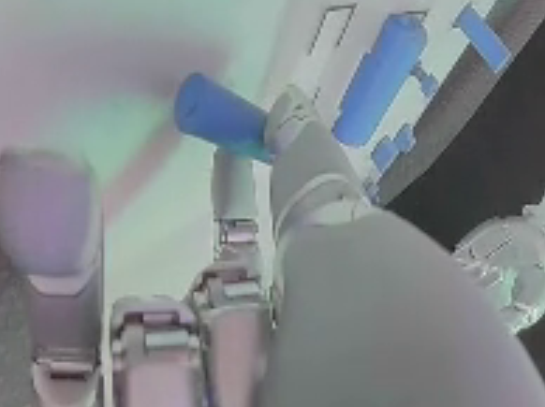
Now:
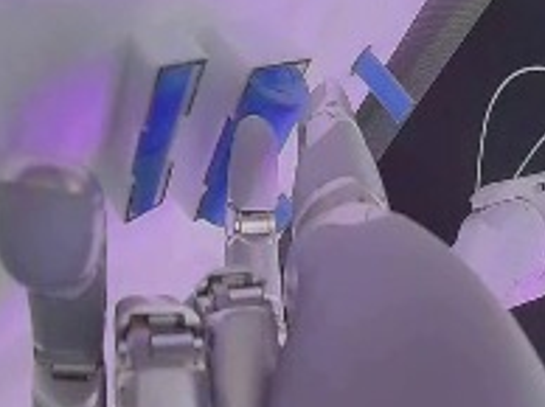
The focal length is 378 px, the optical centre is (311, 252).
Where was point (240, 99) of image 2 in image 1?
[375, 42]
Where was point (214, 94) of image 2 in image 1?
[358, 35]
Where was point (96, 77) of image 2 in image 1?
[272, 13]
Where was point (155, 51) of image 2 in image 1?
out of view
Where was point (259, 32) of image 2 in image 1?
out of view
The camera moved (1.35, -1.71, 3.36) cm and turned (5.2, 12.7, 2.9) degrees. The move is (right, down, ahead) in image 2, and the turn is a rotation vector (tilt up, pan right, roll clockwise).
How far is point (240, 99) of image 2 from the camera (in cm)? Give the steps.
Same point in image 1: (375, 42)
Lens distortion: too large to triangulate
Depth by eye ≈ 12.1 cm
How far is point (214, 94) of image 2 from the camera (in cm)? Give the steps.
Same point in image 1: (358, 35)
Lens distortion: too large to triangulate
Depth by eye ≈ 11.7 cm
